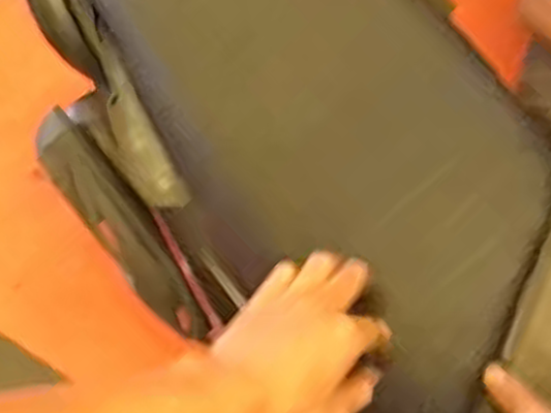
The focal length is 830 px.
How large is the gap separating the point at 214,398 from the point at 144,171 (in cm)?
24.8

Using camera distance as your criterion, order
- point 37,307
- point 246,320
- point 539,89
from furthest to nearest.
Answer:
1. point 37,307
2. point 539,89
3. point 246,320

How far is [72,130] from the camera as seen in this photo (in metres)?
1.053

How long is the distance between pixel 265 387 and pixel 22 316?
3.414ft

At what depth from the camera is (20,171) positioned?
147.5 centimetres

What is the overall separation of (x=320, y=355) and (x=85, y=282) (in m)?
0.976

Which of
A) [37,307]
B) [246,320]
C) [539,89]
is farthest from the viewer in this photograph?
[37,307]

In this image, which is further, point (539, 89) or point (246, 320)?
point (539, 89)

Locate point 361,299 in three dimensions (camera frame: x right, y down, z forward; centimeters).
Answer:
(5.7, 6.2, 55.2)

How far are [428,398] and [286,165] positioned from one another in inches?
13.51

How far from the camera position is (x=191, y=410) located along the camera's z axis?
447mm

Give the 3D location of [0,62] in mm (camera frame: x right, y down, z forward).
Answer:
(-506, -265, 1513)

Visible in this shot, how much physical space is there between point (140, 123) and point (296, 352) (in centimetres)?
25.1

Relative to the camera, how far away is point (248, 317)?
53.6cm

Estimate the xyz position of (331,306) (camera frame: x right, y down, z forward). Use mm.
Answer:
(35, 63, 525)

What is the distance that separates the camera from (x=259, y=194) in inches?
44.33

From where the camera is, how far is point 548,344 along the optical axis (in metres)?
0.585

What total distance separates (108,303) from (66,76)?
0.418m

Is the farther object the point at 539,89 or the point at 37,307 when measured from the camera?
the point at 37,307

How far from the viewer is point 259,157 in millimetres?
1080

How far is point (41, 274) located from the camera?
143.2cm

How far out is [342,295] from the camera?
1.752 ft

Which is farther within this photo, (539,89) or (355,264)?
(539,89)
